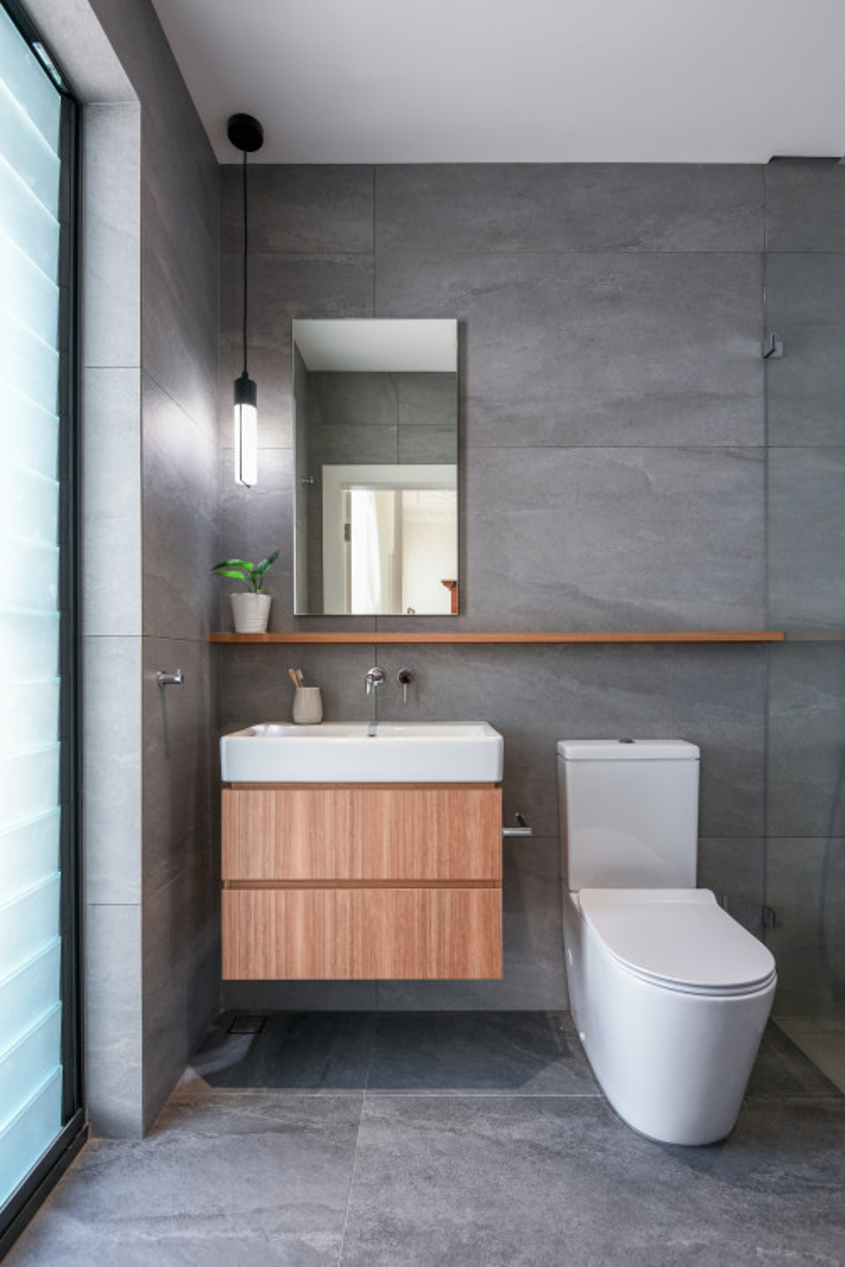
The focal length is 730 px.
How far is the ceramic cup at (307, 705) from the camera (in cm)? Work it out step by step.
Opposite edges: (307, 685), (307, 725)
Actual size ≈ 11.5 cm
Size in pixels = 725 - 685 = 40 px
Depth = focal length · actual size / size in pixels = 730 · 11.5 / 40 = 209.9 cm
